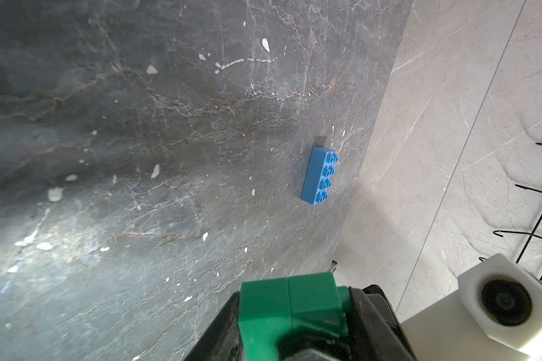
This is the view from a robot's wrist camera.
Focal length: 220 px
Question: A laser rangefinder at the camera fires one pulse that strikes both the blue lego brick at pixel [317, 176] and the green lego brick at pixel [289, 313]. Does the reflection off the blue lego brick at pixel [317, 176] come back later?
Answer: Yes

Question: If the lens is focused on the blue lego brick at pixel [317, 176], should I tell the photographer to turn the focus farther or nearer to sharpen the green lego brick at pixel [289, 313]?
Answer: Nearer

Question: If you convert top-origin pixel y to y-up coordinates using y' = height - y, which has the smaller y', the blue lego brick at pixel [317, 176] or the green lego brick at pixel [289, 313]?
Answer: The green lego brick

